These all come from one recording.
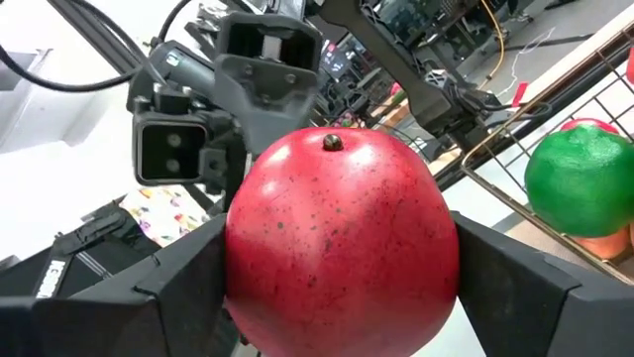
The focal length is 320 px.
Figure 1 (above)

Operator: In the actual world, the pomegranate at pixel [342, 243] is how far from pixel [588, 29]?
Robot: 345.4 cm
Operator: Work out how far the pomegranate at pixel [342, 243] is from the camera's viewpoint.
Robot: 7.8 cm
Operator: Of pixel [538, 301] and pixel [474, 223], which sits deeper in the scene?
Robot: pixel [474, 223]
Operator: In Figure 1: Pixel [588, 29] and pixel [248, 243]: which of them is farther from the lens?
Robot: pixel [588, 29]
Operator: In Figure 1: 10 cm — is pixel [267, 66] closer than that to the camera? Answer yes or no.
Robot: no
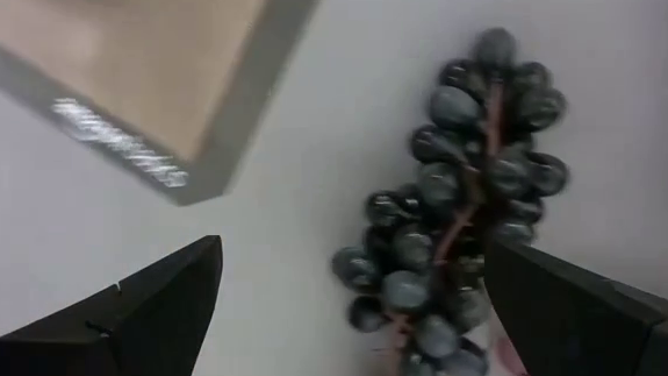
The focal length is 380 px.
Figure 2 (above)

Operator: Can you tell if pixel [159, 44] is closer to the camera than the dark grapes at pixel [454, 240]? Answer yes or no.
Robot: no
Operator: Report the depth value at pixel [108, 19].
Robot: 20.7 cm
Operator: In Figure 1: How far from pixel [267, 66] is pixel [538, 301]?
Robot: 16.0 cm
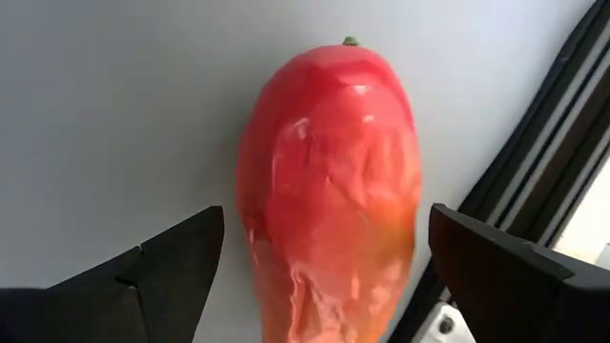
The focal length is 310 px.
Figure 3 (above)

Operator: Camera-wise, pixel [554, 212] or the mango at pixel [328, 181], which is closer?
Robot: the mango at pixel [328, 181]
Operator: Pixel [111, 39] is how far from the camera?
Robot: 9.9 cm
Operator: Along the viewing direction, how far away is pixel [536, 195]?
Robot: 17.3 cm
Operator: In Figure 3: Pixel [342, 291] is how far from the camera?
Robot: 9.1 cm
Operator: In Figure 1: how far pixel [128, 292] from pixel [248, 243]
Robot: 3.0 cm
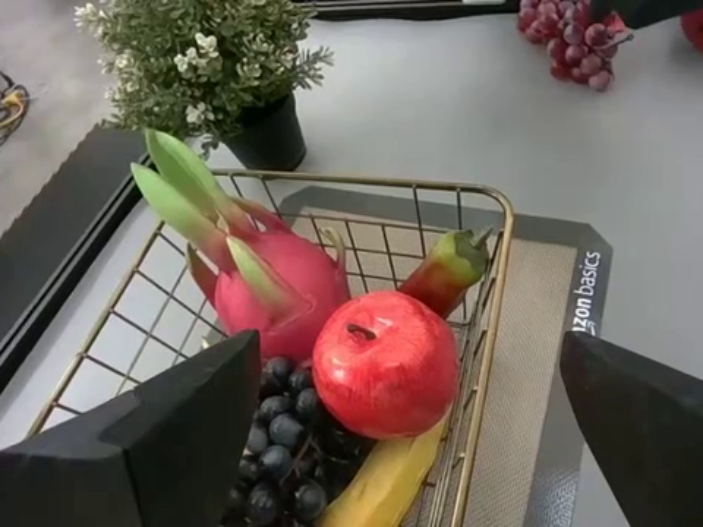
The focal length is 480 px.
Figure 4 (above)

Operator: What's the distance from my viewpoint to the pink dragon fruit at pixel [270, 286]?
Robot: 27.5 cm
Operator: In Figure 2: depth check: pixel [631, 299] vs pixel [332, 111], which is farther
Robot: pixel [332, 111]
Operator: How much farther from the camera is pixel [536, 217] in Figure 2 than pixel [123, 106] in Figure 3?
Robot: 3.7 cm
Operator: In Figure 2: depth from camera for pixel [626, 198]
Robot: 16.0 cm
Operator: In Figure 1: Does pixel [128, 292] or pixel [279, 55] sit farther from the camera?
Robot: pixel [279, 55]
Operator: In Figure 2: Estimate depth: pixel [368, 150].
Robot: 18.3 cm
